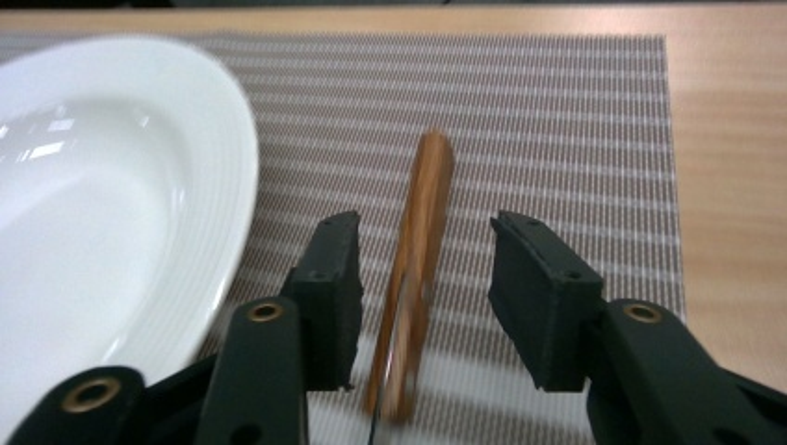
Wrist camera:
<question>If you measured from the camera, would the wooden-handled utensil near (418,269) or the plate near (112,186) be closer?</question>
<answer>wooden-handled utensil</answer>
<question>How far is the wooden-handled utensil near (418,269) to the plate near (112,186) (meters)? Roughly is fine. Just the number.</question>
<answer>0.14</answer>
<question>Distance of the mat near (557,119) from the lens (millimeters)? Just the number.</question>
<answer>159</answer>
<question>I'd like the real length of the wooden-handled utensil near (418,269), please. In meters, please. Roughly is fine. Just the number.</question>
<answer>0.10</answer>
